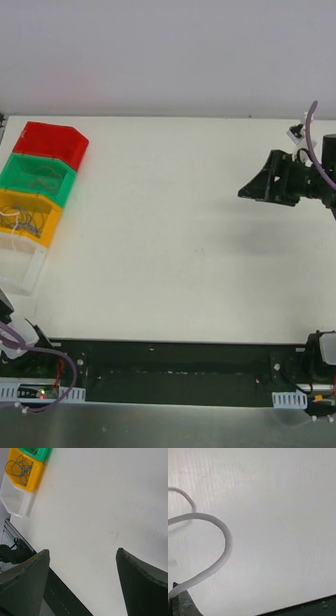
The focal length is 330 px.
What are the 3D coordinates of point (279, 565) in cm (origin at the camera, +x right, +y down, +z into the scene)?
(3.9, 5.1, 52.3)

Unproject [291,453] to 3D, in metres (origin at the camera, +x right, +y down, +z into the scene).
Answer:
(0.051, -0.111, 0.503)

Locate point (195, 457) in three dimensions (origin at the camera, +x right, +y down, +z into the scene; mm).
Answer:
(-75, -98, 435)

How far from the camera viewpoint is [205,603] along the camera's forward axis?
18.65 inches

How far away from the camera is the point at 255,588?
50.9 cm

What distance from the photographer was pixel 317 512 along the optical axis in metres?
0.54

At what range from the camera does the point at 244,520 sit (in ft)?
1.59

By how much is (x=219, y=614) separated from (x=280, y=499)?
19.0cm

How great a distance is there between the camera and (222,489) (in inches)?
18.13

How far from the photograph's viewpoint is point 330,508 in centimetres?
55.0

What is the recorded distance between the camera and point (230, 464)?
1.513 feet

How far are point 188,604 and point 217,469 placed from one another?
359mm

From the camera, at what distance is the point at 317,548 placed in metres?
0.55

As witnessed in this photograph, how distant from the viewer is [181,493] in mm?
433
